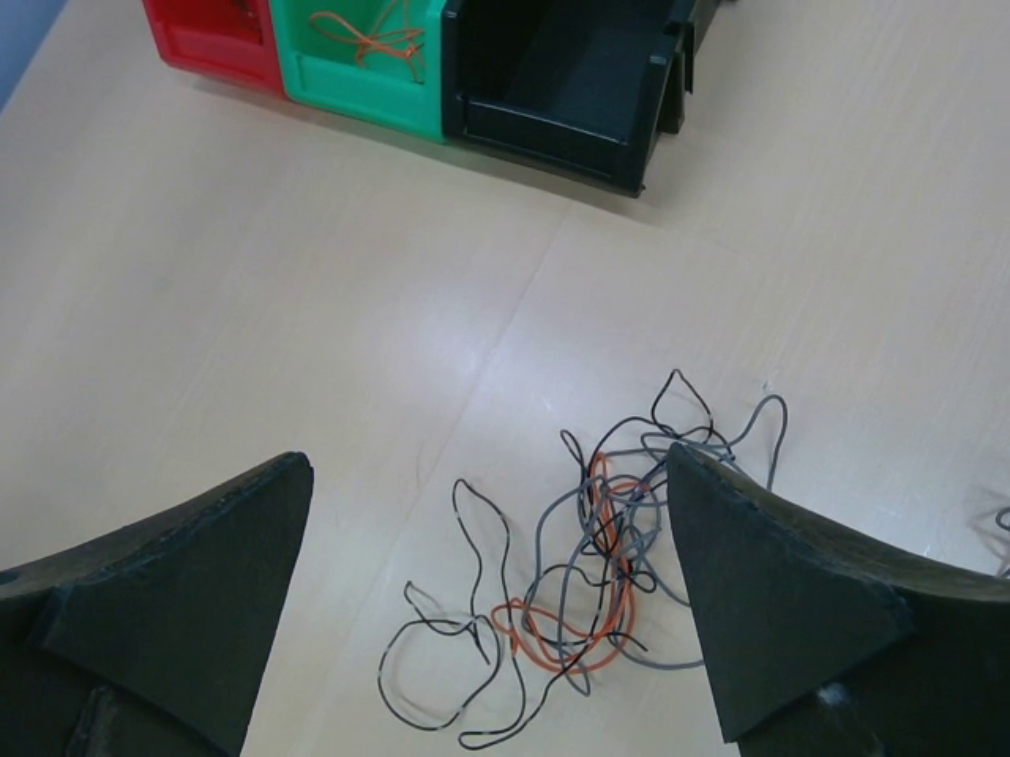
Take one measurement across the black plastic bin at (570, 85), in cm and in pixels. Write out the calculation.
Physical span ≈ 12.6 cm
Edge pixels: (444, 97), (684, 97)
Span in the image = 684 − 444 = 240 px
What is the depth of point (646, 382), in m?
0.324
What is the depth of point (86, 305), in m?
0.440
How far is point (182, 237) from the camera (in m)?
0.430
